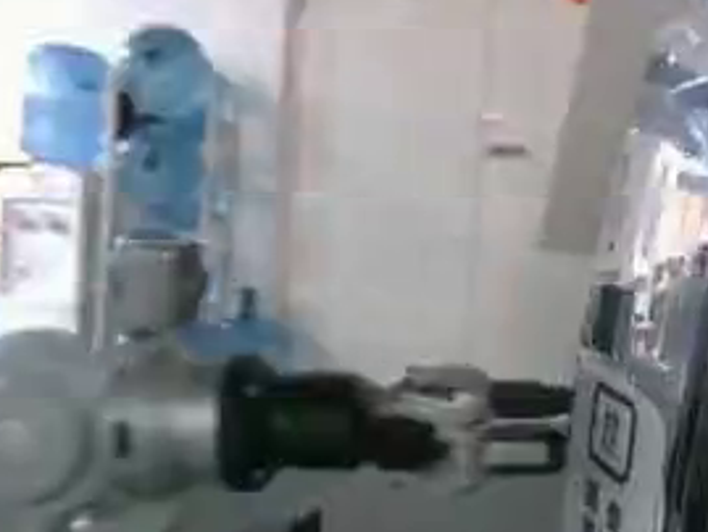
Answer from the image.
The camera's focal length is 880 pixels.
true distance the spot at pixel column 490, row 204 to the spot at pixel column 440, row 159 (meters)	0.30
the spot at pixel column 303, row 319 depth from viewpoint (meters)	3.96
range to the spot at pixel column 385, row 351 (meters)	3.89
est. distance the spot at pixel column 311, row 198 to the spot at pixel column 385, row 351 (meters)	0.76
distance camera to the spot at pixel column 440, row 159 (meters)	3.94
